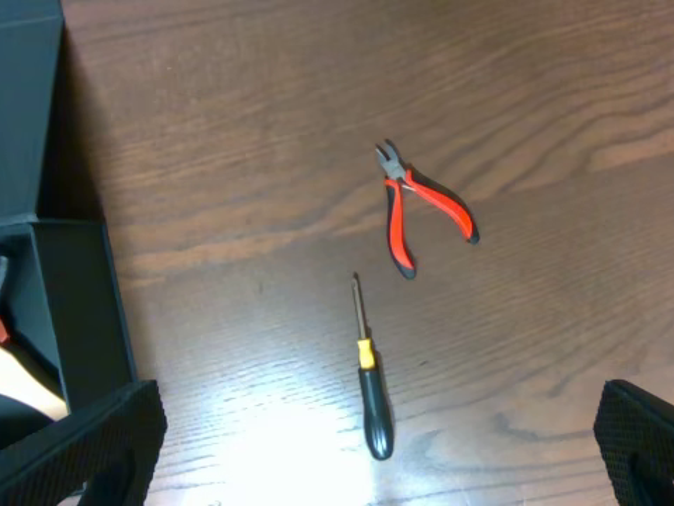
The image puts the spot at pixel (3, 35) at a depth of 374 millimetres.
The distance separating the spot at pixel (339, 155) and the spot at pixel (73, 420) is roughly 320 millimetres.
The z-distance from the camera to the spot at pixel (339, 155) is 374 millimetres.
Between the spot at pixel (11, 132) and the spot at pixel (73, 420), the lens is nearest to the spot at pixel (73, 420).
